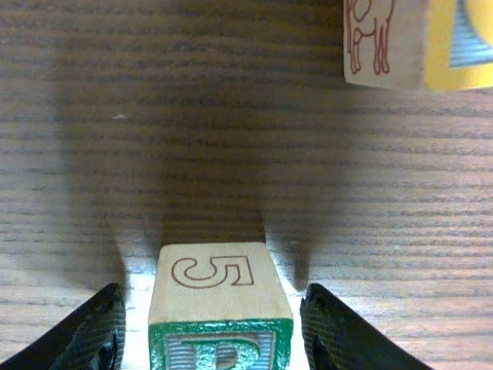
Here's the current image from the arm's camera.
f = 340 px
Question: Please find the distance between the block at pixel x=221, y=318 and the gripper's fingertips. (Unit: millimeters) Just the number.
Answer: 29

